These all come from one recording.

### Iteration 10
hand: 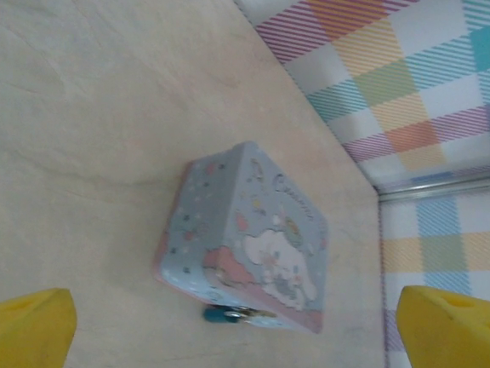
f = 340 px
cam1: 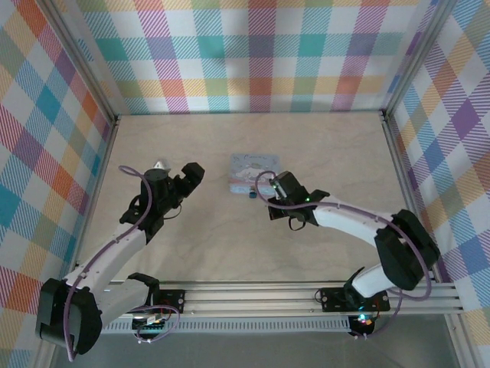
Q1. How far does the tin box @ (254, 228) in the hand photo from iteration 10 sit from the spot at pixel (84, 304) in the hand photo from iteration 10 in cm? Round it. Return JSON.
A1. {"value_cm": 14}


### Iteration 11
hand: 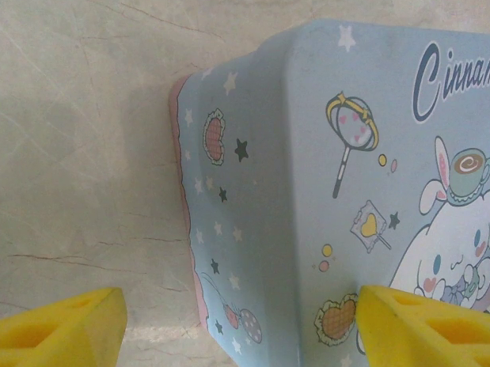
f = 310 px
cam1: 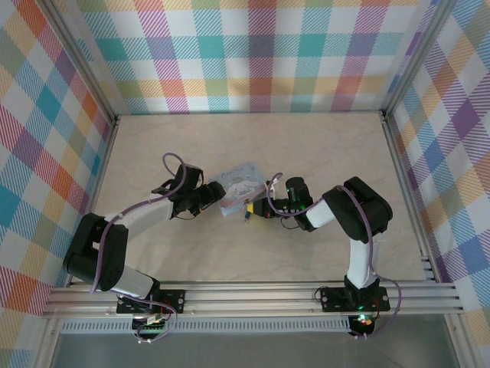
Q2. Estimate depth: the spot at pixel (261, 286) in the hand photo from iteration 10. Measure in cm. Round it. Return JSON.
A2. {"value_cm": 27}

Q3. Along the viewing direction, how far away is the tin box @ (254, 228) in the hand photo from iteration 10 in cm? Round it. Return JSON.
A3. {"value_cm": 28}

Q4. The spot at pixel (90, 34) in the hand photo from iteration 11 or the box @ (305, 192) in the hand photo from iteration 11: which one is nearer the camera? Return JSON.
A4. {"value": "box @ (305, 192) in the hand photo from iteration 11"}

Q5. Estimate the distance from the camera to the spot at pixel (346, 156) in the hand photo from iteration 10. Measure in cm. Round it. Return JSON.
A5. {"value_cm": 73}

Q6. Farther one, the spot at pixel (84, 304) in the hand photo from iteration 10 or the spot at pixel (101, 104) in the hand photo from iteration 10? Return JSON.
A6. {"value": "spot at pixel (101, 104) in the hand photo from iteration 10"}

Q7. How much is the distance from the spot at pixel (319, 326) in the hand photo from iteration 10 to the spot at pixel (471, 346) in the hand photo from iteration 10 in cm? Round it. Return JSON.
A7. {"value_cm": 29}

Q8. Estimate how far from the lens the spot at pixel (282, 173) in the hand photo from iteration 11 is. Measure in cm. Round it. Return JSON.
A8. {"value_cm": 7}

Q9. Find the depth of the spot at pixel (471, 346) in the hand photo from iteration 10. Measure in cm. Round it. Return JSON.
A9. {"value_cm": 7}

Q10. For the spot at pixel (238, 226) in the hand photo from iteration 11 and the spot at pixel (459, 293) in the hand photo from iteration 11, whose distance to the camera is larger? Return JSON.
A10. {"value": "spot at pixel (459, 293) in the hand photo from iteration 11"}

